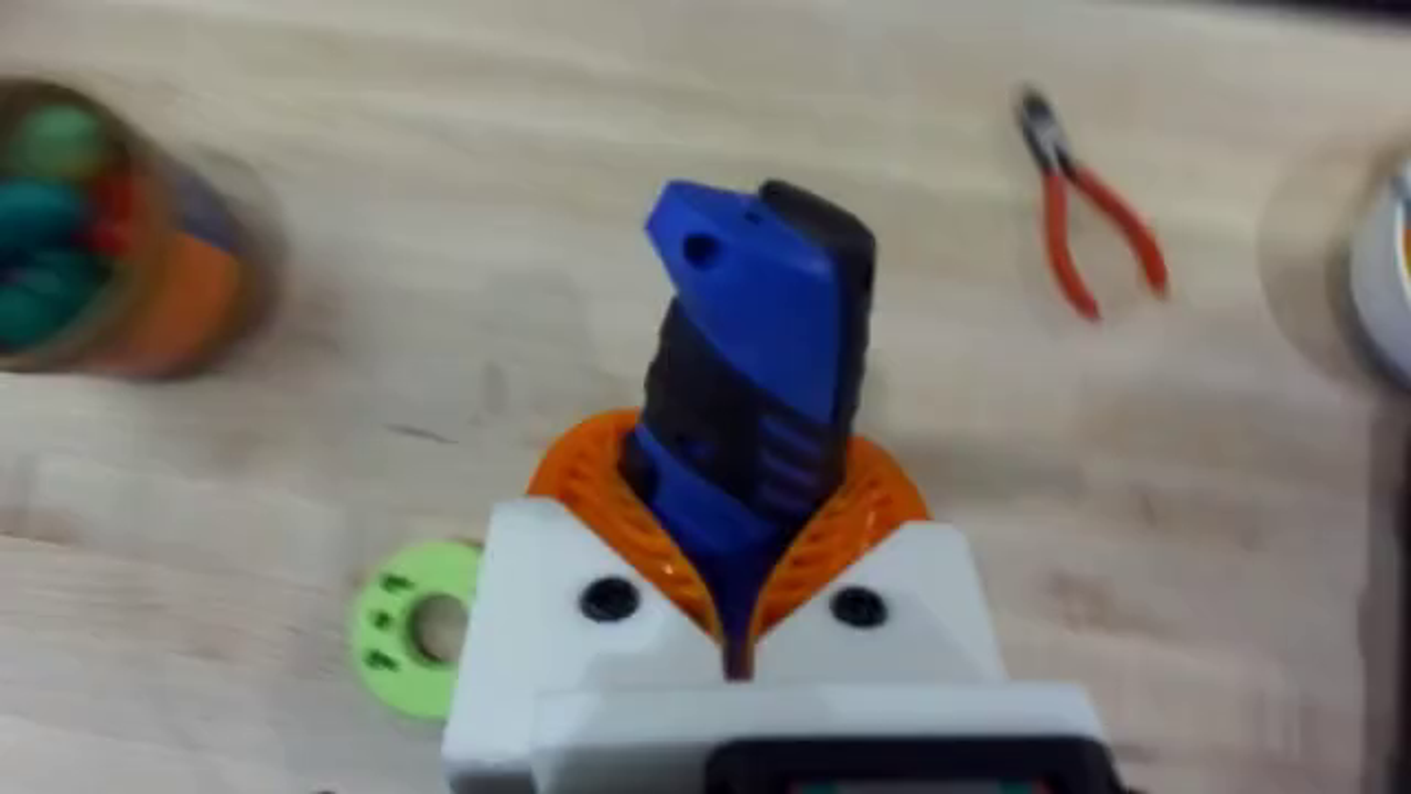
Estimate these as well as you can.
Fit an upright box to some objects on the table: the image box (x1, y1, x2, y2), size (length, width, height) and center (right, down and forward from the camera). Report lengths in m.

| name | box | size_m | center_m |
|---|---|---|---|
| green plastic ring | [348, 540, 481, 719] | [0.088, 0.060, 0.022] | [-0.153, 0.118, 0.430] |

